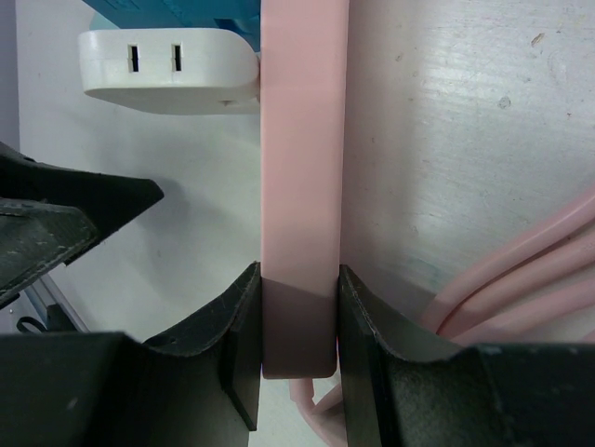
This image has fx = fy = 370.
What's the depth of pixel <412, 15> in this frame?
Looks like 130 millimetres.
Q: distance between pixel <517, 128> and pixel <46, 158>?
That's roughly 473 millimetres.
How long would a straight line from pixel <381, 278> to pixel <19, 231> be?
My estimate is 136 millimetres.
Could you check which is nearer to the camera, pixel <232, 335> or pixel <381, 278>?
Pixel <232, 335> is closest.
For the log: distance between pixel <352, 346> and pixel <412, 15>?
I'd say 135 millimetres.
